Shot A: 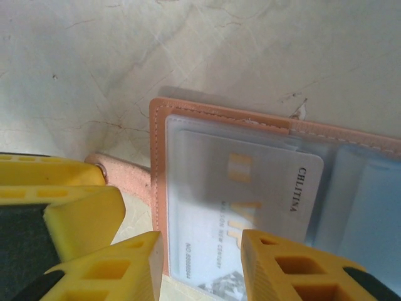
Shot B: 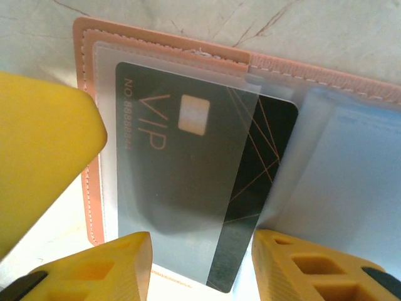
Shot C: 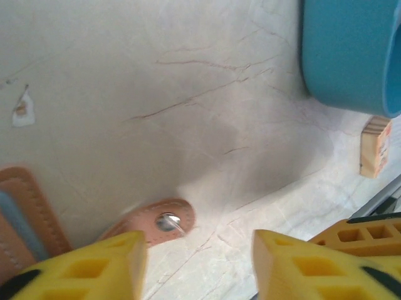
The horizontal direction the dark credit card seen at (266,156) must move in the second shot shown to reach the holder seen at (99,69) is left.
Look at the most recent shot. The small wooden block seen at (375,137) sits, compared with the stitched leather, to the right in the photo.
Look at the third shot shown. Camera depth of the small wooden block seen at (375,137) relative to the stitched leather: farther.
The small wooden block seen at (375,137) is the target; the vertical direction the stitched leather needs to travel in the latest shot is up.
